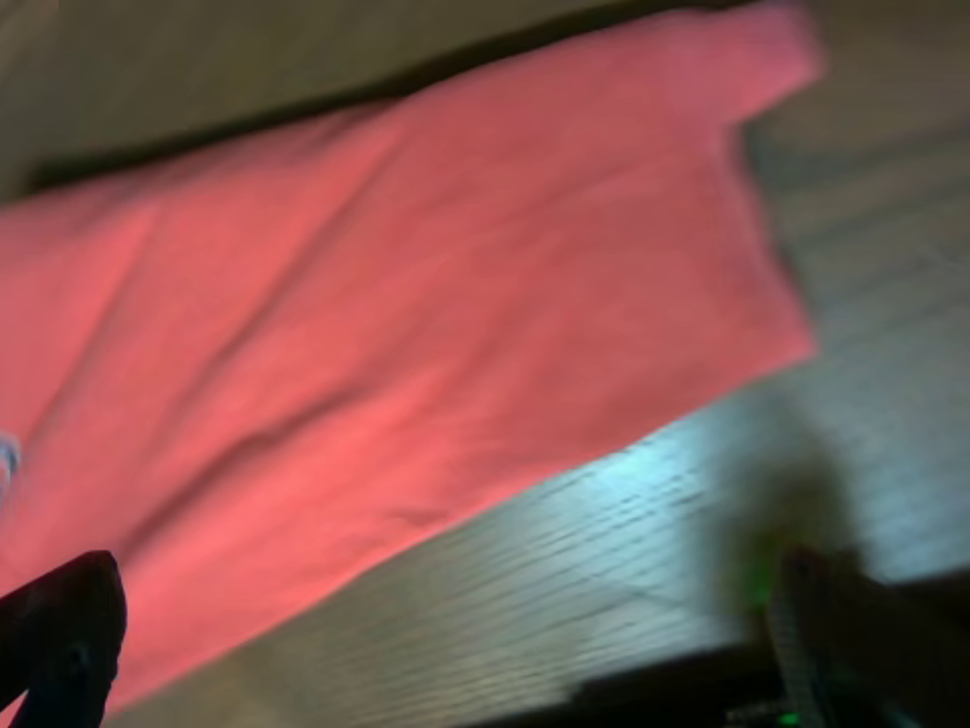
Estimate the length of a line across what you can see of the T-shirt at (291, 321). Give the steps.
True span ~ 19.4 cm
Edge pixels: (238, 140), (364, 568)
Span in pixels = sqrt((364 - 238)**2 + (568 - 140)**2) = 446 px
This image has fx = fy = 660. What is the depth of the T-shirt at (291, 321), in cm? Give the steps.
Distance = focal length * true span / span in pixels = 660 * 19.4 / 446 = 28.7 cm
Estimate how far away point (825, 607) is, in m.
0.08
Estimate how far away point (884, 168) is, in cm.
19.7
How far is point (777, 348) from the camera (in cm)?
20.8
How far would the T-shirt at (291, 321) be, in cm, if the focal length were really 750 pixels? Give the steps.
Distance = focal length * true span / span in pixels = 750 * 19.4 / 446 = 32.6 cm
